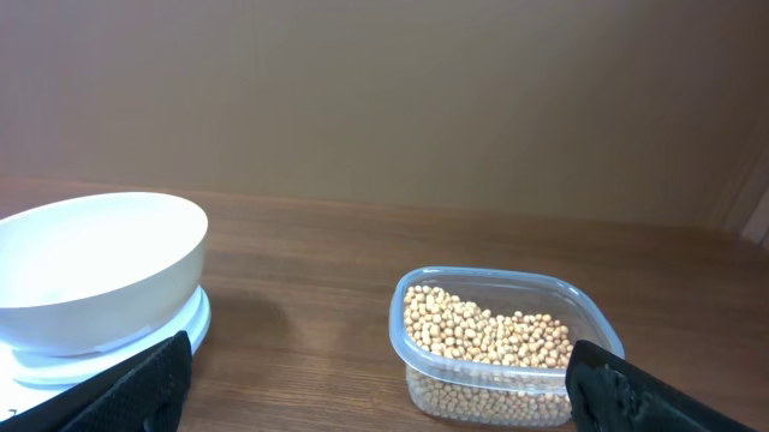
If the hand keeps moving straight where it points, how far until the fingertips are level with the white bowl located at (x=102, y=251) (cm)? about 24.2 cm
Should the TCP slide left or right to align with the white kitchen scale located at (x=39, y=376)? left
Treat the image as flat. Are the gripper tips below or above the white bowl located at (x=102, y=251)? below
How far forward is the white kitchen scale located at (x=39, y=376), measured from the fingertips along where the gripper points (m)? about 0.118 m
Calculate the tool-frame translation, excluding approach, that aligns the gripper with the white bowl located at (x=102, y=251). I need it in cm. left 26.2 cm / down 11.0 cm
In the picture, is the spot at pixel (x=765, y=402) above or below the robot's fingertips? below
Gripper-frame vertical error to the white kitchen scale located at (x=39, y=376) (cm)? down 13.5 cm
